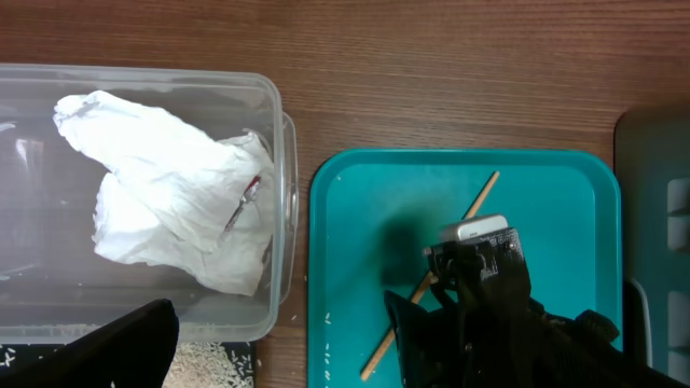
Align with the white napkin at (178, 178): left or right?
left

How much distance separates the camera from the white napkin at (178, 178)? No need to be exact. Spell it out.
twenty-nine centimetres

